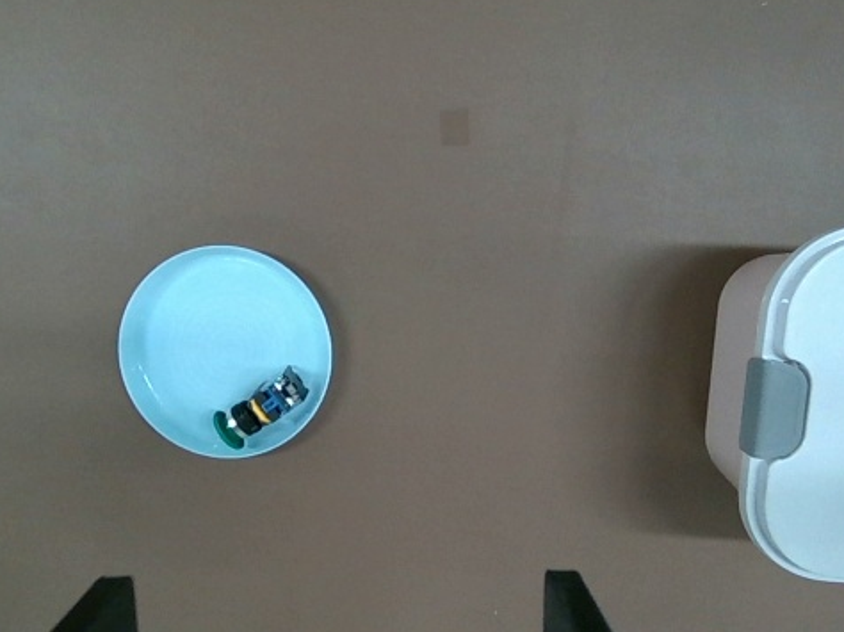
**Question:** Hey, how wide's the light blue plate (meters)? No need to be exact.
**Answer:** Approximately 0.19 m

**Question:** i need the depth for the light blue plate
(Unit: meters) No need to be exact.
**Answer:** Approximately 0.61 m

